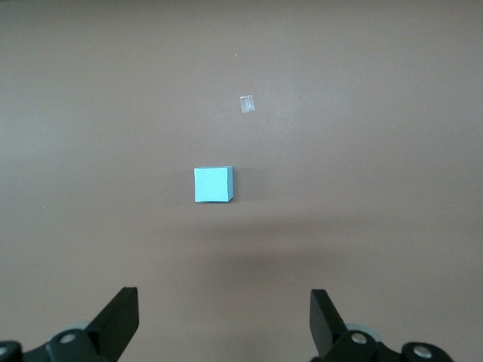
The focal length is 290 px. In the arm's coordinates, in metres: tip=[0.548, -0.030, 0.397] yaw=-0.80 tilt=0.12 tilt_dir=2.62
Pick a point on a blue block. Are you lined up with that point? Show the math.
Blue block: at (212, 185)
Where the gripper would land: (262, 191)
Error right in the image: about -0.082 m
Error up in the image: about 0.020 m
Image right, in the arm's axes = (cos(yaw), sin(yaw)) = (cos(-0.80), sin(-0.80)) = (0.697, -0.717)
Image up, in the arm's axes = (-sin(yaw), cos(yaw)) = (0.717, 0.697)
Move = error right * image right + error up * image up = -0.082 * (0.697, -0.717) + 0.020 * (0.717, 0.697) = (-0.043, 0.073) m
Goal = tip + move = (0.548, -0.030) + (-0.043, 0.073) = (0.505, 0.043) m
Distance to move = sqrt((-0.043)^2 + 0.073^2) = 0.085 m
Lined up (within 0.02 m)? 0.085 >= 0.02, so no
